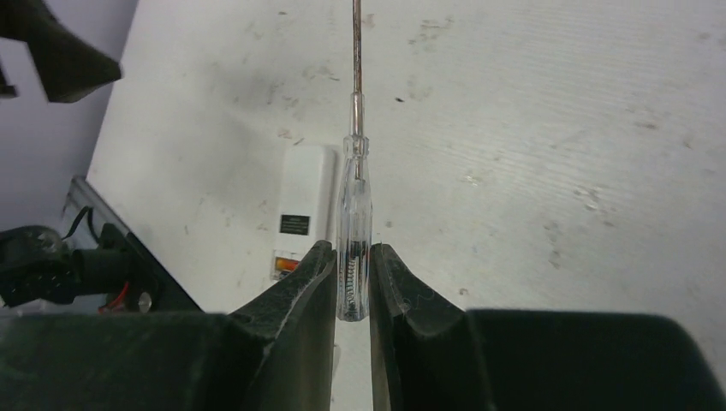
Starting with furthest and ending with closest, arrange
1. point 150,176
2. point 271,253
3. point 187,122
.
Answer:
1. point 150,176
2. point 187,122
3. point 271,253

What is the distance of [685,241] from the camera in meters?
0.197

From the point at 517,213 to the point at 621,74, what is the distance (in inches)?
4.04

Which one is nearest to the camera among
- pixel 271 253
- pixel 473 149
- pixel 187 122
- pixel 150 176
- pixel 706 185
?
pixel 706 185

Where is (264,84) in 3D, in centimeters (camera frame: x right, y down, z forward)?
(-10.7, -13.4, 41.2)

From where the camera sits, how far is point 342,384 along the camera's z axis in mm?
310

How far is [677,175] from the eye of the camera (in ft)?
0.662

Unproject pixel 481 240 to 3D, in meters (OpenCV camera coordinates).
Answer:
(0.084, 0.025, 0.259)

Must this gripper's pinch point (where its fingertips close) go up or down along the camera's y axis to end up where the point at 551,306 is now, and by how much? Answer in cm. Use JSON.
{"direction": "down", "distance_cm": 4.5}

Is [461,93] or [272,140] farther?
[272,140]

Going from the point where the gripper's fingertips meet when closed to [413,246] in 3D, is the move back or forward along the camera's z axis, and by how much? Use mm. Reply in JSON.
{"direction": "forward", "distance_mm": 138}

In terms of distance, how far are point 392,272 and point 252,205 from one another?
0.322 meters

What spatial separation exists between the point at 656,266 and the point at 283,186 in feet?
0.928

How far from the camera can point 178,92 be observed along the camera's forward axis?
0.520m

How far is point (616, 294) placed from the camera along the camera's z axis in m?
0.211

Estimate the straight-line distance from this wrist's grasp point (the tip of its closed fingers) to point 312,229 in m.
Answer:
0.181

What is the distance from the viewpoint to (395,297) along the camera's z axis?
0.086 metres

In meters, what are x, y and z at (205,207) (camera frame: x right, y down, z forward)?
(-0.188, 0.003, 0.451)

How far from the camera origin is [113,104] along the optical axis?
64.5 centimetres

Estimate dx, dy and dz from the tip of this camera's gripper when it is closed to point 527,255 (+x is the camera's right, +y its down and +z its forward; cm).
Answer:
(11.2, 1.5, 9.1)

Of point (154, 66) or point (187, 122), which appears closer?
point (187, 122)

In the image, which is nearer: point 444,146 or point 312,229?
point 444,146

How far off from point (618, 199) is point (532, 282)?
71mm

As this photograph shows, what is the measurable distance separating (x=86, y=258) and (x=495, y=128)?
0.519m

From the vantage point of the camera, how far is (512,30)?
26.2cm

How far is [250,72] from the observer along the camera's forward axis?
0.430 meters

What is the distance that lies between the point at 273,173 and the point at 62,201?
579 mm
